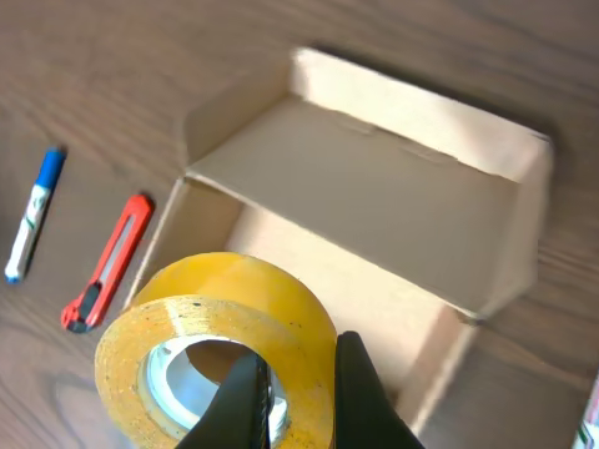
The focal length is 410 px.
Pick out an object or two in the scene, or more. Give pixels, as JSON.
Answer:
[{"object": "roll", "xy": [217, 342]}]

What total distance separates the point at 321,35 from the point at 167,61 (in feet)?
0.48

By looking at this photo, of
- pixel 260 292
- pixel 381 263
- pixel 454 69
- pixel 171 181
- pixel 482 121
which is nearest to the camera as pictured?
pixel 260 292

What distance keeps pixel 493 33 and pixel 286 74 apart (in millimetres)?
163

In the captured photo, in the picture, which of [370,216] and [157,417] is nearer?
[157,417]

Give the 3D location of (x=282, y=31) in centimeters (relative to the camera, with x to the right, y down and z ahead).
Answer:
(-1.5, -16.8, 35.1)

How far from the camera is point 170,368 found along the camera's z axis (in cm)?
10.0

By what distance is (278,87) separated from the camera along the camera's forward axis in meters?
0.34

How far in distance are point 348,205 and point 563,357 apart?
7.43 inches

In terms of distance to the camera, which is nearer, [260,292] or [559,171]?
[260,292]

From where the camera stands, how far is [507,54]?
303 mm

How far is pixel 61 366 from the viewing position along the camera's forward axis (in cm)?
39.3

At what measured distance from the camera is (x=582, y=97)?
0.29 meters

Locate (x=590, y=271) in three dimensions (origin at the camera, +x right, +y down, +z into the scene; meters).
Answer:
(0.203, 0.033, 0.282)

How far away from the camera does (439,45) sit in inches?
12.46

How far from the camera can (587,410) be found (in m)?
0.27

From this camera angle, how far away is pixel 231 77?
36.1cm

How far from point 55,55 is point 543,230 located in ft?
1.58
